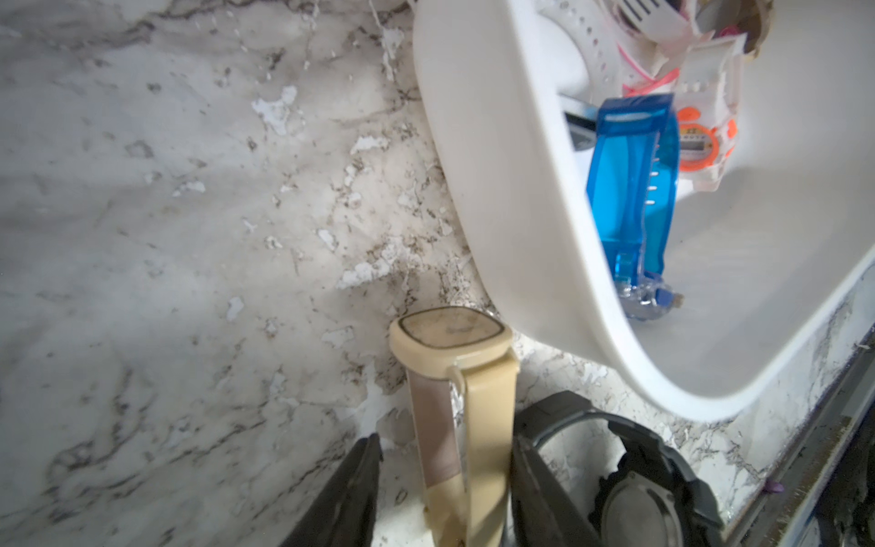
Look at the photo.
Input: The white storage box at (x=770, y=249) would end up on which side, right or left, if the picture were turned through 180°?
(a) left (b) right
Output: a
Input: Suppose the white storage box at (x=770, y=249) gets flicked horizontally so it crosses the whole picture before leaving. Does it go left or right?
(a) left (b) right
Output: a
